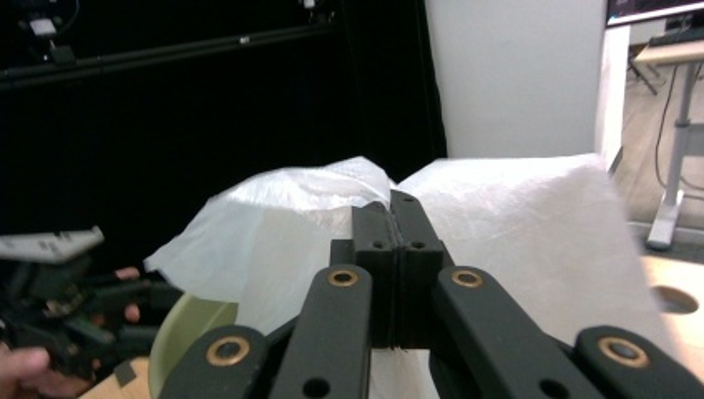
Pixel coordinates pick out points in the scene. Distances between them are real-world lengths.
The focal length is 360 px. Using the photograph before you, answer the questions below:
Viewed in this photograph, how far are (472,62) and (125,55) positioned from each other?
147.7 centimetres

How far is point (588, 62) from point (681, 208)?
772 millimetres

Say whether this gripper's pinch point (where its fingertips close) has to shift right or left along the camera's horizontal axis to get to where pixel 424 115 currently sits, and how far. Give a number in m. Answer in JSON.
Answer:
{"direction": "right", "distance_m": 0.307}

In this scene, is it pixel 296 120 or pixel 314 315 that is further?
pixel 296 120

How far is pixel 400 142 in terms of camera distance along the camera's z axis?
1.665 meters

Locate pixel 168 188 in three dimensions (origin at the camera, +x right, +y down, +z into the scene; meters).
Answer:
(-0.589, -0.033, 1.161)

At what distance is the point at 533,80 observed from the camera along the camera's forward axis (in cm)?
164.4

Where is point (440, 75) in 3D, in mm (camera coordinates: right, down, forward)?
(472, -648, 1897)

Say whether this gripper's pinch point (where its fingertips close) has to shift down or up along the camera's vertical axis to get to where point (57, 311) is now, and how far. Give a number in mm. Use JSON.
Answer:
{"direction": "down", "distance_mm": 87}

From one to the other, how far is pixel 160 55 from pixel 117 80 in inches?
5.37

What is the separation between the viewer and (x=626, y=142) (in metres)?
2.328

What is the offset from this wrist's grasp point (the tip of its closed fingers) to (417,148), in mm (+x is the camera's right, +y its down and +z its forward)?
(293, -234, 1531)

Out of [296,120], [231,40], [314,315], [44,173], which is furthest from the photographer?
[296,120]

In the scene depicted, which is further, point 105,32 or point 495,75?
point 495,75

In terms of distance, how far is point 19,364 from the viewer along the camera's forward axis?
27.6 cm

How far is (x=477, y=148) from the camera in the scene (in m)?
1.950

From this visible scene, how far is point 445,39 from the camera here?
71.05 inches

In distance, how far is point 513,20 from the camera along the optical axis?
5.229 feet

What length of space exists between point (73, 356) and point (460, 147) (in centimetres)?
195.2

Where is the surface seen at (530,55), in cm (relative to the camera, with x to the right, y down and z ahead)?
(80.6, -64.2, 161.2)

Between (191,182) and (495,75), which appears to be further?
(495,75)

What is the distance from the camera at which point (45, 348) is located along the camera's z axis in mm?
288

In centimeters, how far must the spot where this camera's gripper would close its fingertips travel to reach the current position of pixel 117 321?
35.1

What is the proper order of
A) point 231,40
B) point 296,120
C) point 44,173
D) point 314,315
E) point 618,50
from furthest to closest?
point 618,50 → point 296,120 → point 231,40 → point 44,173 → point 314,315

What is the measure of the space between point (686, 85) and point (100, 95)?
2021 mm

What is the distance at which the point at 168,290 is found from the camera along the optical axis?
14.60 inches

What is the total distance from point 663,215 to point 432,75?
118.7 cm
